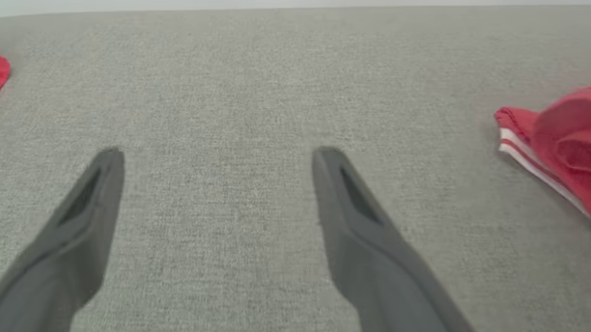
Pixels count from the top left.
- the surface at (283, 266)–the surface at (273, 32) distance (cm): 25
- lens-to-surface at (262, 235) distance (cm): 22
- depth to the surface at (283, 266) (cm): 21
